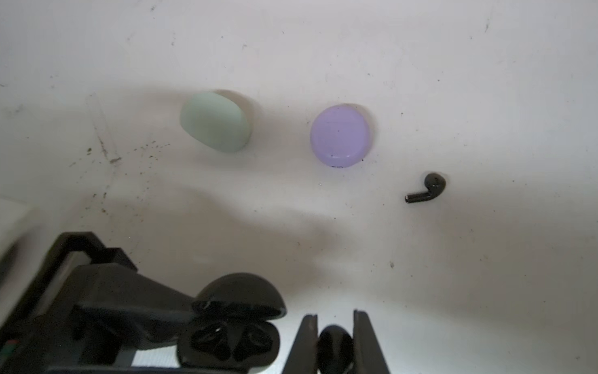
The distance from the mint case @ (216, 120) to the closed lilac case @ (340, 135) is 4.1 in.
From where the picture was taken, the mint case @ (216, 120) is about 9.3 in away.
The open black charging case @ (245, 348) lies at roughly 5.7 in from the camera.
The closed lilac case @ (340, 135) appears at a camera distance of 8.4 in.
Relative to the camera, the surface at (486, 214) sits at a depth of 7.5 in.
